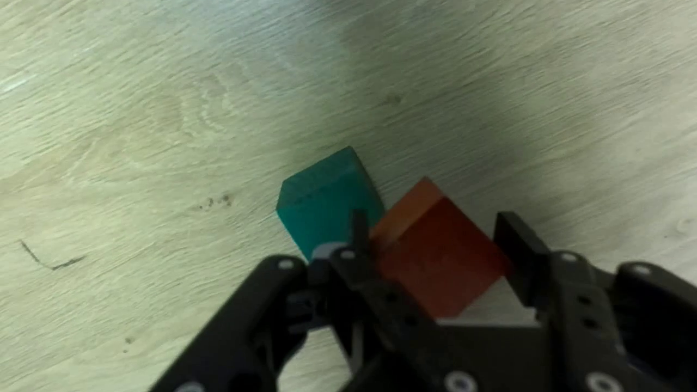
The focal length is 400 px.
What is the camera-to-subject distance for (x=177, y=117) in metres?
0.24

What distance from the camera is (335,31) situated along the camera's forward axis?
0.23 m

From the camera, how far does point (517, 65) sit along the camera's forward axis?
9.78 inches

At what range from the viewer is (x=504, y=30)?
0.789 feet

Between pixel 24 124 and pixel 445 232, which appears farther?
pixel 24 124

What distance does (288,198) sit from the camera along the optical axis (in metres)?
0.22

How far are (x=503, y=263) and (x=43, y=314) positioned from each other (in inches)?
12.44

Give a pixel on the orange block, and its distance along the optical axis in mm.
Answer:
[444,256], 151 mm

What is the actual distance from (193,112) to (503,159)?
0.664 ft

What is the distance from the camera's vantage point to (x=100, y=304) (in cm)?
28.8

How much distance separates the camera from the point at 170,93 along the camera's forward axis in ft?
0.79

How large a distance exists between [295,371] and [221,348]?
26.4cm

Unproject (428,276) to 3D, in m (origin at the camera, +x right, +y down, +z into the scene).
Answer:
(0.029, 0.030, 0.152)

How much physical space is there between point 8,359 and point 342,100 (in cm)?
31.3

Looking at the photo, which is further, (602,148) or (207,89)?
(602,148)

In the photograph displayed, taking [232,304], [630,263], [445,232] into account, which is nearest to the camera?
[232,304]

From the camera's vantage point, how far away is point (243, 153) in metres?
0.26

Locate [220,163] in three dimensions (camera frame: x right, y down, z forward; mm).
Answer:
(-85, -22, 257)

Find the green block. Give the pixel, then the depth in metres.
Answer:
(326, 209), 0.215 metres
